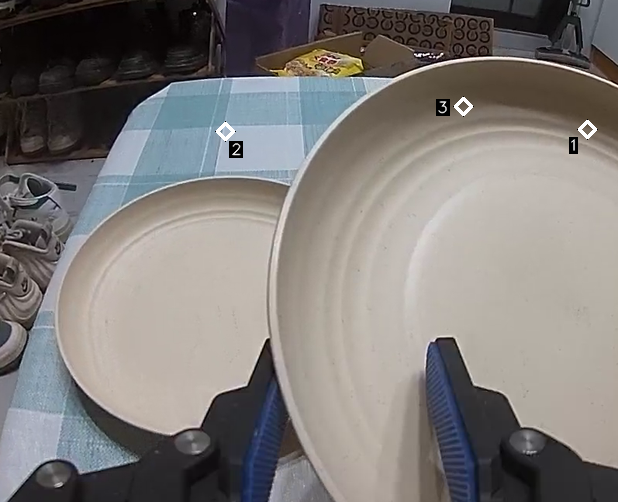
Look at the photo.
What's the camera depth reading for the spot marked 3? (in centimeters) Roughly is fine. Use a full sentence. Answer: The distance from the camera to the spot marked 3 is 17 cm.
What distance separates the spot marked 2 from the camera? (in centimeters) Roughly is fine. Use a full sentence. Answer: In camera coordinates, the spot marked 2 has a depth of 44 cm.
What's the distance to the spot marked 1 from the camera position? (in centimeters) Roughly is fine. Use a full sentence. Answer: From the lens, the spot marked 1 is about 17 cm away.
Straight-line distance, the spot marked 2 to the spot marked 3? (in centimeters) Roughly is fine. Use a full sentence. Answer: In the real scene, the spot marked 2 and the spot marked 3 are separated by 31 cm, point to point.
